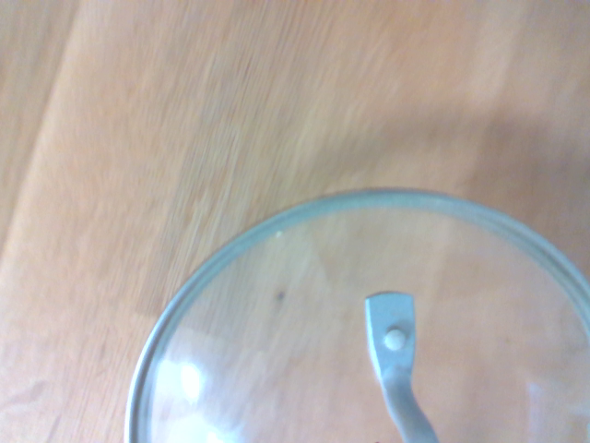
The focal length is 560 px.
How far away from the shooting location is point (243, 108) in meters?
0.201

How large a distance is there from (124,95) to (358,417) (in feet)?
0.465

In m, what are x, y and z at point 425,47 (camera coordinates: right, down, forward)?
(0.046, -0.060, 0.202)

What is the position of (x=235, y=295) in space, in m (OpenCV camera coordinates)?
(-0.022, 0.028, 0.200)

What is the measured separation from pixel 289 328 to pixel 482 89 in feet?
0.361

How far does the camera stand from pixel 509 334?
0.659 ft

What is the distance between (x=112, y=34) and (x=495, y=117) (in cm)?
14.0

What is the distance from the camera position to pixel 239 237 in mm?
199

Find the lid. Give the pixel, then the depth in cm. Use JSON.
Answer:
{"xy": [277, 350], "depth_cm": 19.9}

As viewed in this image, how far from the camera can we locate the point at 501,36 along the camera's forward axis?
0.663 ft

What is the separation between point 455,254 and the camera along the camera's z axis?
0.201m

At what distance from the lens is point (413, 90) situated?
20.2 centimetres

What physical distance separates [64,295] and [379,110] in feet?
0.429

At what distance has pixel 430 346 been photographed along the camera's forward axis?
201 mm

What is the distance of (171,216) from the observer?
20.2 cm
